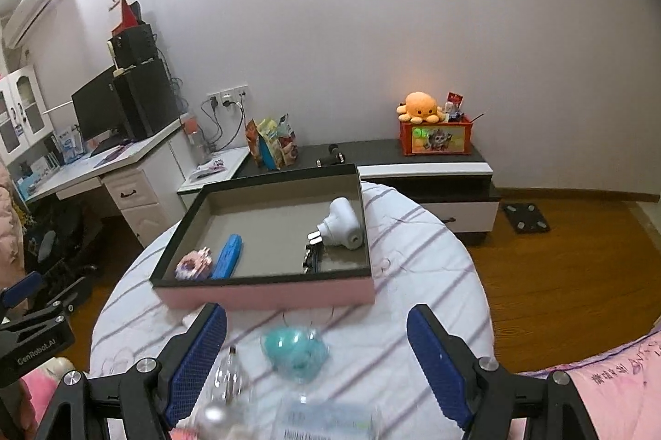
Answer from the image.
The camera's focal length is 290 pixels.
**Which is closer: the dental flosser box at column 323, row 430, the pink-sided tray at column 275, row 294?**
The dental flosser box

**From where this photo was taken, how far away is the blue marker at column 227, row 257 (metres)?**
~0.392 m

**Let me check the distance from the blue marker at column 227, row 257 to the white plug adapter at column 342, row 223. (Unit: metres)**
~0.169 m

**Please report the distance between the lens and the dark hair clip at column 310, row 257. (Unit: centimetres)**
~36.9 cm

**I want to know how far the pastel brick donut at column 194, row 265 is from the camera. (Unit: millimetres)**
~388 mm

